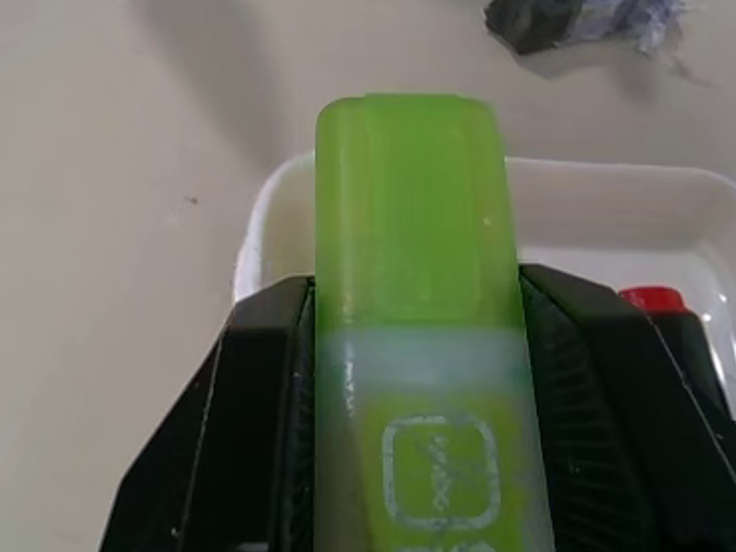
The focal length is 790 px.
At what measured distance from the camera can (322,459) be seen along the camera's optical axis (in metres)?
0.080

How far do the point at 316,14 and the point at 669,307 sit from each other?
0.105 metres

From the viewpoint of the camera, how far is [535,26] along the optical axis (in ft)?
0.628

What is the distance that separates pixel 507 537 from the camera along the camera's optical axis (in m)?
0.077

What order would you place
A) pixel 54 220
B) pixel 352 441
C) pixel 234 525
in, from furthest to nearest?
pixel 54 220 → pixel 352 441 → pixel 234 525

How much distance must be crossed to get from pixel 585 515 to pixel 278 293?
0.131 ft

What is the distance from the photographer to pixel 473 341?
86 mm

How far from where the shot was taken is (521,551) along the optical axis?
3.01 inches

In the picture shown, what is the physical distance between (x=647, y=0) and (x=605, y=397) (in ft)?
0.528

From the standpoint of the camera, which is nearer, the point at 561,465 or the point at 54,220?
the point at 561,465

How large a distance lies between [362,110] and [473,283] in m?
0.029

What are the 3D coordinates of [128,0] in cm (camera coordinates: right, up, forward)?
(-5.6, 6.5, 18.1)

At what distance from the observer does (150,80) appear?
17.1cm

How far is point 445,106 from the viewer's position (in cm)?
10.3

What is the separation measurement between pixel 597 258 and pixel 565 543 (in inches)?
4.04

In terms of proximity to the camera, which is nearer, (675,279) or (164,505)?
(164,505)

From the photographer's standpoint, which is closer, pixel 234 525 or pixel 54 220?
pixel 234 525

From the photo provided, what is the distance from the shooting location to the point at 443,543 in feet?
0.249

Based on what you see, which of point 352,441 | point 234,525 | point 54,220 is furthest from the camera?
point 54,220

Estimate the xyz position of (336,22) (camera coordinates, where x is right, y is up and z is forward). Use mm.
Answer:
(-8, 61, 187)

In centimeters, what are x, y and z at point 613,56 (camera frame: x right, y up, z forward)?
(6.2, 5.5, 19.7)

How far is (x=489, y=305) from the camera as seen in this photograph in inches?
3.50

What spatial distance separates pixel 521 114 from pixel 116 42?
9.4 cm
